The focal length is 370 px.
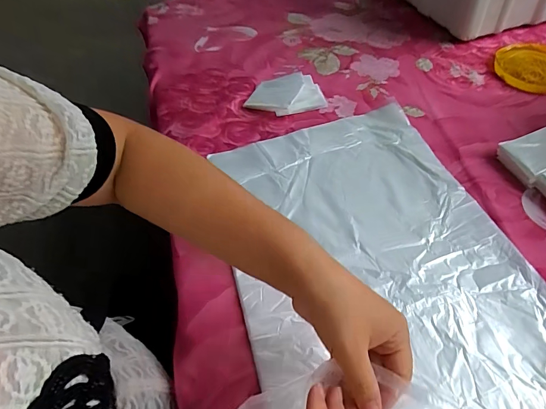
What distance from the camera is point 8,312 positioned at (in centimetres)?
22.6

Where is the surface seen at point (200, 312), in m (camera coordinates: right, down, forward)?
(-0.074, 0.113, 0.397)

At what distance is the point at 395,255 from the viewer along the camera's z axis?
41.1 centimetres

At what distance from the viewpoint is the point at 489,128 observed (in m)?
0.524

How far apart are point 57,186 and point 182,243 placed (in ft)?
0.615

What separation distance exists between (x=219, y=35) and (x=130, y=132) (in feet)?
1.737

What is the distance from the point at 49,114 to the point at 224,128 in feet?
1.095

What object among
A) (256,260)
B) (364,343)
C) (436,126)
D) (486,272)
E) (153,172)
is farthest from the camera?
(436,126)

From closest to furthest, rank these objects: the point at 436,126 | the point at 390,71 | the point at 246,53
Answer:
1. the point at 436,126
2. the point at 390,71
3. the point at 246,53

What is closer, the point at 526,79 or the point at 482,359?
the point at 482,359

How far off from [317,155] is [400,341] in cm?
32.1

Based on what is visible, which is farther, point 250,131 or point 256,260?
point 250,131

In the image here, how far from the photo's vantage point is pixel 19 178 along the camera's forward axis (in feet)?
0.865

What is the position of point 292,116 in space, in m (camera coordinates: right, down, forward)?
(0.032, -0.140, 0.597)

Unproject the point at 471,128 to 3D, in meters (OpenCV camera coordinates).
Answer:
(0.294, -0.113, 0.527)

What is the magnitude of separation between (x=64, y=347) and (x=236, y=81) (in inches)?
20.86

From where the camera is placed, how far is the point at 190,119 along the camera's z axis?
62.2cm

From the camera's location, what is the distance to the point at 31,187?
0.273 m

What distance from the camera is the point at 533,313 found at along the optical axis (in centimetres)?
34.9

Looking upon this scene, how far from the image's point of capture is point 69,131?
0.276m

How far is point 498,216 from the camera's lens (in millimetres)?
425

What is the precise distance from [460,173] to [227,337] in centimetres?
36.0
